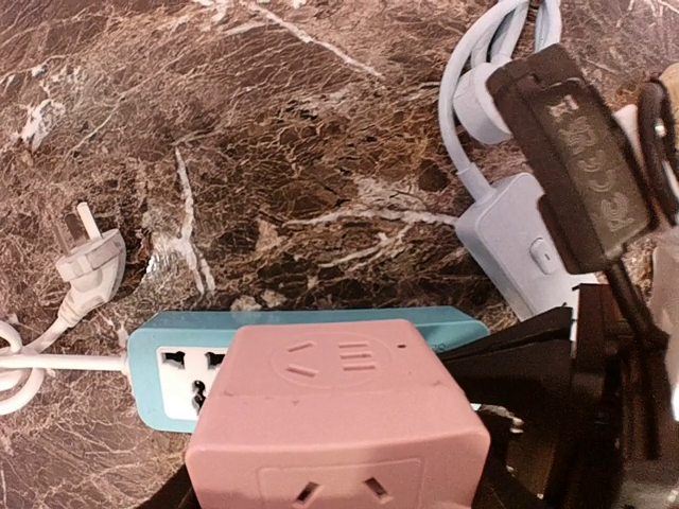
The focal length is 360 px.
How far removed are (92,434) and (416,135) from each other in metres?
0.24

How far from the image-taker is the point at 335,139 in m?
0.17

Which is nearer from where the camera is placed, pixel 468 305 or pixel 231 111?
pixel 231 111

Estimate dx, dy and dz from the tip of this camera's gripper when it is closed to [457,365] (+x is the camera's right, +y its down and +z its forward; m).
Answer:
(0.039, -0.018, 0.018)

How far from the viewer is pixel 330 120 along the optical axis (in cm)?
16.6

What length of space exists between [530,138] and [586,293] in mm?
76

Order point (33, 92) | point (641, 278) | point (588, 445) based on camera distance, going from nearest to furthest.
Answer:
point (588, 445)
point (33, 92)
point (641, 278)

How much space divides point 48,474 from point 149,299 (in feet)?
0.53

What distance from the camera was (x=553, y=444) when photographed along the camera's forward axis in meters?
0.07

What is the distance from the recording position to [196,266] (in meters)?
0.16

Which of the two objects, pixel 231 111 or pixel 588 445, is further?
pixel 231 111

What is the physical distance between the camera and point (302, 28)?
16.0 centimetres

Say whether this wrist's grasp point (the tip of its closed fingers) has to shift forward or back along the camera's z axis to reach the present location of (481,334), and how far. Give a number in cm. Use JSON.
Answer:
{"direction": "forward", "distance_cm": 5.5}

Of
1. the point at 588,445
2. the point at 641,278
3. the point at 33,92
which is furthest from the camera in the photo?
the point at 641,278

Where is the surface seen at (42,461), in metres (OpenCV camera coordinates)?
(-0.189, 0.136, 0.160)

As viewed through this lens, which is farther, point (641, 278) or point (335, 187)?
point (641, 278)

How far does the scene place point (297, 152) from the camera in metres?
0.17

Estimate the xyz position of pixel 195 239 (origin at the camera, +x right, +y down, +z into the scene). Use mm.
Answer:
(-63, -8, 163)

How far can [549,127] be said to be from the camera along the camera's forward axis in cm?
6.5

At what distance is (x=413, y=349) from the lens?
0.306 feet

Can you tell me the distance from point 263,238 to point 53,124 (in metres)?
0.14

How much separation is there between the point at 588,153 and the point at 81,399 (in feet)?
0.79

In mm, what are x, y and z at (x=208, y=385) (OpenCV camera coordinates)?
(-50, 54, 138)

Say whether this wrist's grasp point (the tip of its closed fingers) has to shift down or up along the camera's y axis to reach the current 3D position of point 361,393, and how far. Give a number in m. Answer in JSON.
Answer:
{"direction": "up", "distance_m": 0.025}

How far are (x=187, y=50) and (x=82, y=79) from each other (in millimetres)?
62

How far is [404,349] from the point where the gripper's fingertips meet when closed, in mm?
34

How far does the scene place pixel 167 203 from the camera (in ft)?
0.53
